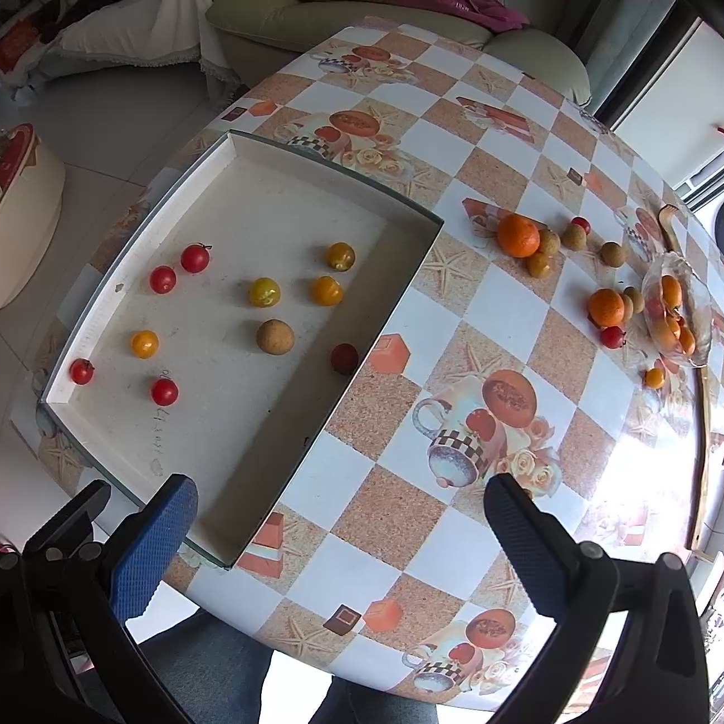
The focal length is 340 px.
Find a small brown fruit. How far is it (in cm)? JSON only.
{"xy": [275, 335], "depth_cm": 22.1}
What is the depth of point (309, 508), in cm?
23.5
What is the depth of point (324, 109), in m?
0.277
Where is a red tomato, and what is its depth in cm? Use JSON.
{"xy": [164, 277], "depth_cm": 22.9}
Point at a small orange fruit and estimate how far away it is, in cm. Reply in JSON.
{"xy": [516, 232], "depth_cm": 23.3}
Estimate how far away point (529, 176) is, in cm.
27.2
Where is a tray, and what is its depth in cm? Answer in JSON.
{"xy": [269, 207], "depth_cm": 25.8}
